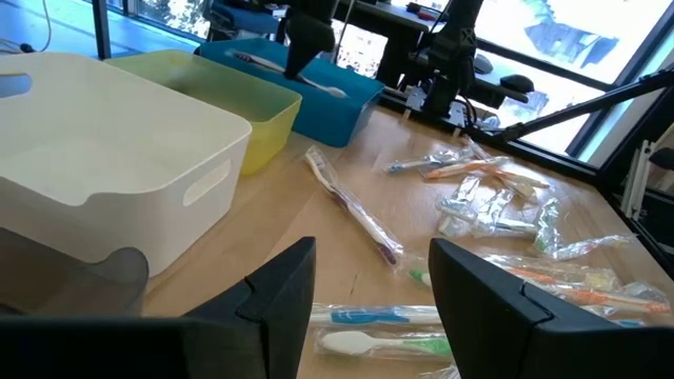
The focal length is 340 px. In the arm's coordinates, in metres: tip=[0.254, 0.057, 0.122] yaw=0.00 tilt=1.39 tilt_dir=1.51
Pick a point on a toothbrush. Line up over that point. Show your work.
Toothbrush: pixel (352, 342)
Spot straight below the gripper: below the image
Offset right in the image ≈ 0.034 m
Offset up in the image ≈ 0.056 m
Image right, in the arm's axes = (cos(yaw), sin(yaw)) = (cos(0.00), sin(0.00)) = (1.000, 0.000)
Image up, in the arm's axes = (-sin(yaw), cos(yaw)) = (0.000, 1.000)
Move = offset right × image right + offset up × image up = 0.034 × (1.000, 0.000) + 0.056 × (0.000, 1.000) = (0.034, 0.056) m
New position = tip + move = (0.254, 0.057) + (0.034, 0.056) = (0.288, 0.113) m
Length of the move = √(0.034² + 0.056²) = 0.066 m
Lined up to begin with (within 0.02 m)? 0.066 ≥ 0.02, so no
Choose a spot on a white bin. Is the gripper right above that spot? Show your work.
White bin: pixel (122, 152)
Spot straight below the gripper: below the image
Offset right in the image ≈ -0.198 m
Offset up in the image ≈ 0.224 m
Image right, in the arm's axes = (cos(yaw), sin(yaw)) = (cos(0.00), sin(0.00)) = (1.000, 0.000)
Image up, in the arm's axes = (-sin(yaw), cos(yaw)) = (0.000, 1.000)
Move = offset right × image right + offset up × image up = -0.198 × (1.000, 0.000) + 0.224 × (0.000, 1.000) = (-0.198, 0.224) m
New position = tip + move = (0.254, 0.057) + (-0.198, 0.224) = (0.056, 0.281) m
Length of the move = √((-0.198)² + 0.224²) = 0.299 m
Lined up (within 0.02 m)? 0.299 ≥ 0.02, so no
